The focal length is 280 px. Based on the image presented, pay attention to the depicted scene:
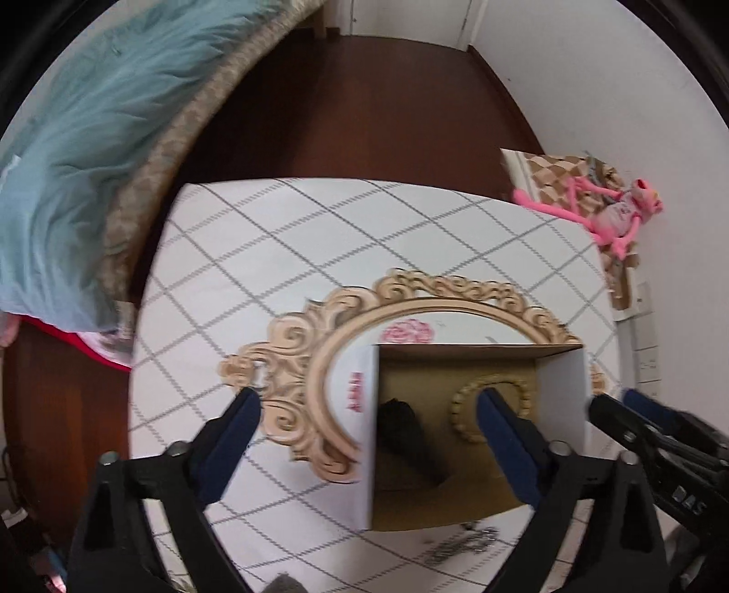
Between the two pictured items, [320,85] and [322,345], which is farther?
[320,85]

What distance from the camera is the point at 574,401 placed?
17.9cm

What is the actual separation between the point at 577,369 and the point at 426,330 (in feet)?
0.467

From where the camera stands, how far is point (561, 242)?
291mm

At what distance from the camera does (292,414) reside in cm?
21.8

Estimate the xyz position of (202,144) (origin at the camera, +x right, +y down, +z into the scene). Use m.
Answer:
(-0.687, -0.691, 0.871)

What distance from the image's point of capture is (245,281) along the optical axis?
24.8cm

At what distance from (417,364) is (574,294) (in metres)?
0.221

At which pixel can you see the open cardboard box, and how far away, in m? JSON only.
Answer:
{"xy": [456, 456], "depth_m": 0.214}

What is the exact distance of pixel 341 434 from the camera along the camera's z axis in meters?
0.217

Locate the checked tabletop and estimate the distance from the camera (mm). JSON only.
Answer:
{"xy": [274, 237], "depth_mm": 262}

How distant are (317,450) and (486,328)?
0.190 m

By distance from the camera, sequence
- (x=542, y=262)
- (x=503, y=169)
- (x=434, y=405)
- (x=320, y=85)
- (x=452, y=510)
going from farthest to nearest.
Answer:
(x=320, y=85)
(x=503, y=169)
(x=542, y=262)
(x=434, y=405)
(x=452, y=510)

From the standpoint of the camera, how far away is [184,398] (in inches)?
8.30

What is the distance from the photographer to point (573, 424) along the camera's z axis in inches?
6.86

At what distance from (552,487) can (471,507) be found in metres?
0.145

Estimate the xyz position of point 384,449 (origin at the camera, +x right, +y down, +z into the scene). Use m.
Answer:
(0.015, 0.117, 0.214)

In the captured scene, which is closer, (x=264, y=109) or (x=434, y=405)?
(x=434, y=405)

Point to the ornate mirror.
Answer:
[319, 365]

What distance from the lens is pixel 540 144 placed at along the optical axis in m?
0.902
